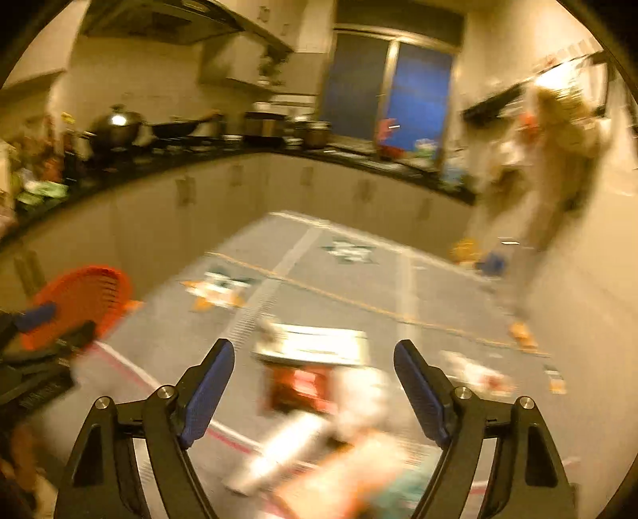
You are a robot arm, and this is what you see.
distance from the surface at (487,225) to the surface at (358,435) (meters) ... 1.270
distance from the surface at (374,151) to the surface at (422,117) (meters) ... 0.563
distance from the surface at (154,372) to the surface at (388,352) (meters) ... 0.274
